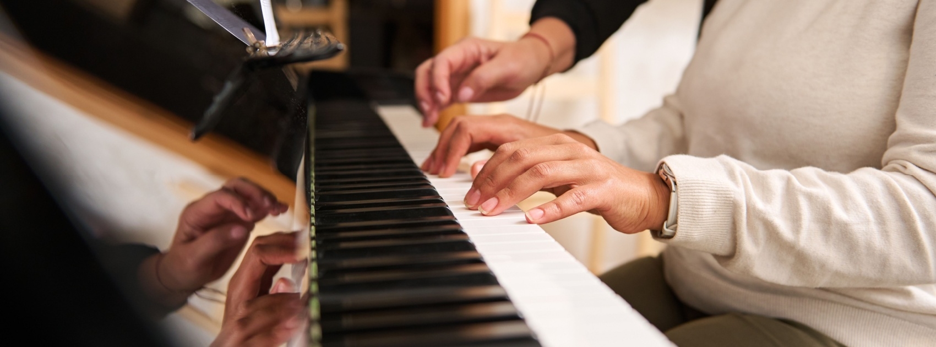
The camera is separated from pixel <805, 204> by 50.3 cm.
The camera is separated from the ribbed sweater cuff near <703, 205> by 50.8 cm.
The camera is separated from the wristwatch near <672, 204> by 51.7 cm.
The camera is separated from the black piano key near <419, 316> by 37.7 cm.
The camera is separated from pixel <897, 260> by 50.2 cm.
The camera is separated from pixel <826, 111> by 59.5 cm.
